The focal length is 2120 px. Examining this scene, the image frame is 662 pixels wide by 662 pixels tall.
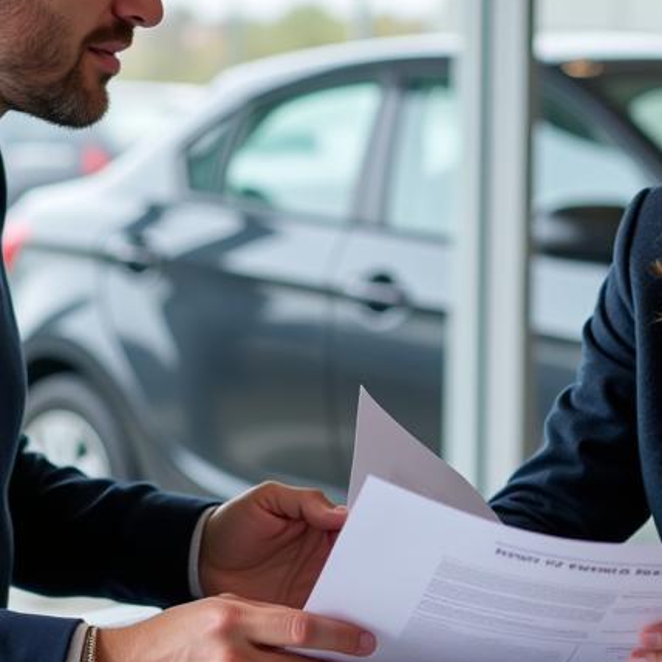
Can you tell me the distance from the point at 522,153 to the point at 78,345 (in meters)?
1.02

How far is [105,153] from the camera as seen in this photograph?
4.27 m

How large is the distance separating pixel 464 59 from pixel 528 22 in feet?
0.54

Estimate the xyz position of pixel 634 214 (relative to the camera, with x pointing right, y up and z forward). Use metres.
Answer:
(0.32, 0.12, 2.22)

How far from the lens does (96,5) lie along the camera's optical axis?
1986 mm

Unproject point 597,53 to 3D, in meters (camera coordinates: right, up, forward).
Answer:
(0.59, 0.61, 4.66)

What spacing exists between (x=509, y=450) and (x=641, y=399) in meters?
2.41

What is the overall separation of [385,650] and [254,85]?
2.84 m

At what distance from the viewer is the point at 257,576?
198cm

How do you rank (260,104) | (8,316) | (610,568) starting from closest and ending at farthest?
(610,568)
(8,316)
(260,104)

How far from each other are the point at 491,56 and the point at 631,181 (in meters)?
0.42

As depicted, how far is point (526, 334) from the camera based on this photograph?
4510 mm

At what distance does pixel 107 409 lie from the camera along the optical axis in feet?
14.5

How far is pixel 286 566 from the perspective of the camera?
1982 mm

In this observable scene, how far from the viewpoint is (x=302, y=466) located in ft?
14.4

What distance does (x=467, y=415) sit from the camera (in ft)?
14.8

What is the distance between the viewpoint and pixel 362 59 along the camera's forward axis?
446 cm

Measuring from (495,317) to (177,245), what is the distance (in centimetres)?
70

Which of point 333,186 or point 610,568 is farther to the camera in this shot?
point 333,186

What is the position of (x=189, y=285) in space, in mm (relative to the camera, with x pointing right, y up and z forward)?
(-290, 94, 4368)

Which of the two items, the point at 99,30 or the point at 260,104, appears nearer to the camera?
the point at 99,30

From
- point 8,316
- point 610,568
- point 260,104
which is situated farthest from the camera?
point 260,104

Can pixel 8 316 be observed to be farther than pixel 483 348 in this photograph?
No
